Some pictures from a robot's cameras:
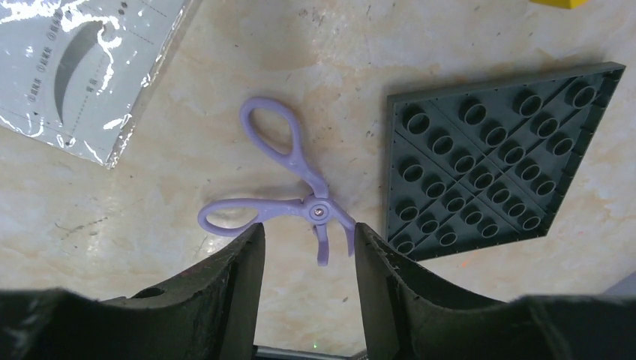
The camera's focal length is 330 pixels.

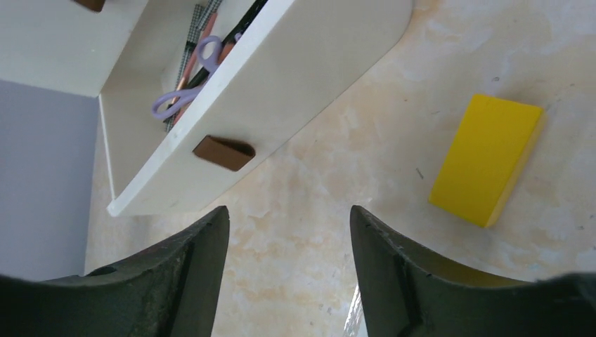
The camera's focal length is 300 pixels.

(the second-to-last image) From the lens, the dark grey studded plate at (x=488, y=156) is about 196 millimetres away.
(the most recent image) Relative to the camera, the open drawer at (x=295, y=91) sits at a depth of 178 millimetres.
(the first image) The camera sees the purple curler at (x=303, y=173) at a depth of 178 millimetres.
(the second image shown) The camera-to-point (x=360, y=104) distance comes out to 188 millimetres.
